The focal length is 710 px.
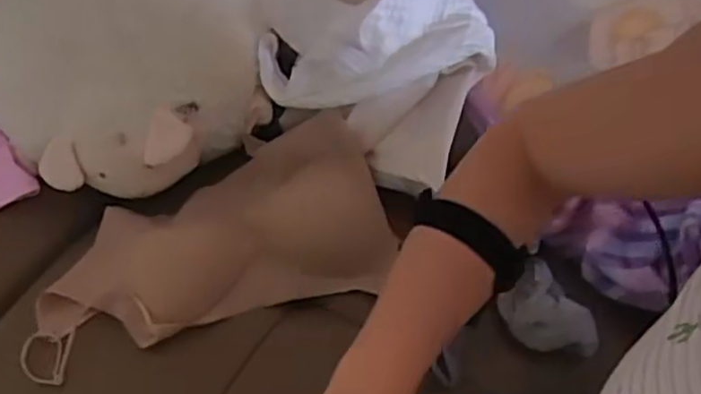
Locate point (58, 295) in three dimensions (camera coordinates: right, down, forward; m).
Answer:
(-0.287, 0.097, 0.681)

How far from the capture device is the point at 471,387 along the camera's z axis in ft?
2.06

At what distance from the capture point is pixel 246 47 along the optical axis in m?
0.77

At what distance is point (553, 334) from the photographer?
24.93 inches

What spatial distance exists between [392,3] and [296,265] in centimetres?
26.4

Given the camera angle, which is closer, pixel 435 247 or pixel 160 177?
pixel 435 247

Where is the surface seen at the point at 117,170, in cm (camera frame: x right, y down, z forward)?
(-24.4, -2.8, 73.1)

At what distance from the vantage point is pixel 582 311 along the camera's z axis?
65.0cm

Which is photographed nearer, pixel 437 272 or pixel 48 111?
pixel 437 272

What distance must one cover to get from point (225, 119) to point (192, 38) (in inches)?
3.66

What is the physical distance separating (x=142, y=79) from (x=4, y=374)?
1.097ft

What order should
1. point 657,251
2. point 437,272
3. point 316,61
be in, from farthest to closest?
1. point 316,61
2. point 657,251
3. point 437,272

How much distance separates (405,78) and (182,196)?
0.918 feet

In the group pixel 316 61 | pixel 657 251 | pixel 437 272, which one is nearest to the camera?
pixel 437 272

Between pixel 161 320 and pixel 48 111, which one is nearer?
pixel 161 320

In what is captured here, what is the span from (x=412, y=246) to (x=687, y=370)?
21.3cm

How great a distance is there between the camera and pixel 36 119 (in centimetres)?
77.2

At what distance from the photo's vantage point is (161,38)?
739 mm

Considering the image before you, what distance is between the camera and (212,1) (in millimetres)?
738

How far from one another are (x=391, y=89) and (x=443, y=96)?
0.06 metres

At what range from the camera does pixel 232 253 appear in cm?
69.7

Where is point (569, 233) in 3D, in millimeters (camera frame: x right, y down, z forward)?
(203, 34, 683)

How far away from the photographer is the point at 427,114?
719 millimetres
